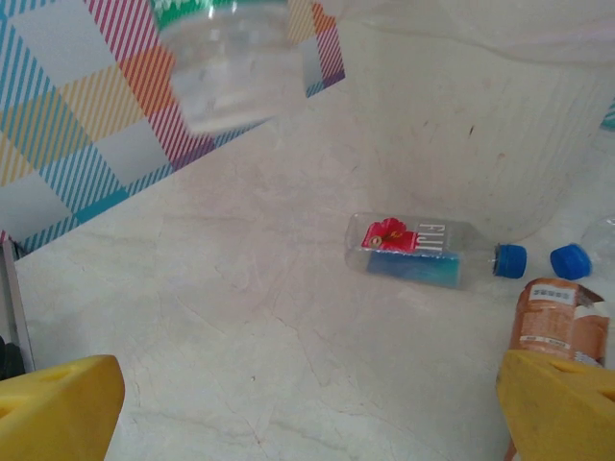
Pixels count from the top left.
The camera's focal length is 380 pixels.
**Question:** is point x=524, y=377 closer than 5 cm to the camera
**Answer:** Nope

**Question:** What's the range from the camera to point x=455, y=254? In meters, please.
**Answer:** 0.332 m

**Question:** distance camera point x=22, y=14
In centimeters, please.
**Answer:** 44.8 cm

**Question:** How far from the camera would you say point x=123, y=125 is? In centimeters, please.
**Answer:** 57.9 cm

